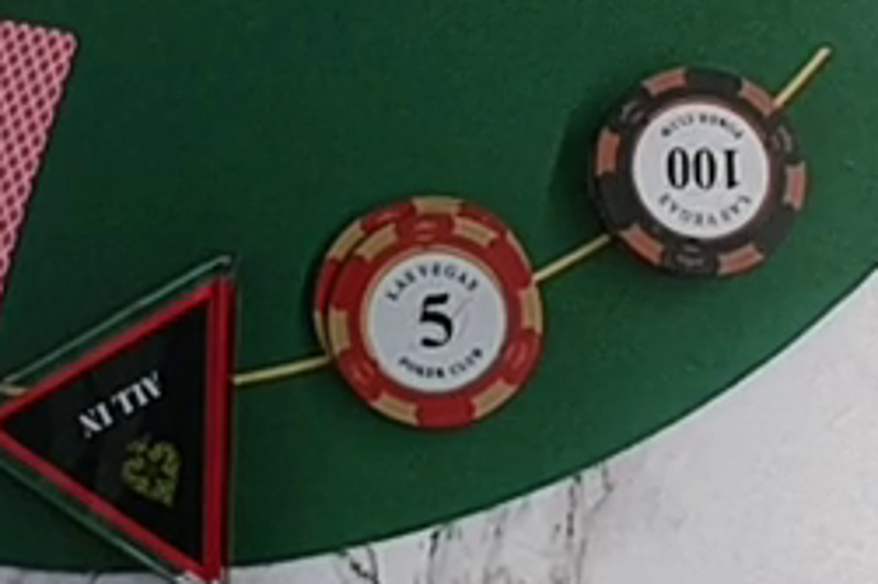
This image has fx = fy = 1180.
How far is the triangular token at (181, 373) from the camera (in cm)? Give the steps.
Actual span: about 5.4 cm
Edges: (84, 519), (234, 295)
Span in pixels = sqrt((234 - 84)^2 + (519 - 295)^2) = 270 px
Distance from the camera = focal length * actual span / span in pixels = 1180 * 5.4 / 270 = 23.6 cm
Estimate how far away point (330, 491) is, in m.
0.230
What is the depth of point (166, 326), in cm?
23.2
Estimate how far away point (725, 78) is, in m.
0.212
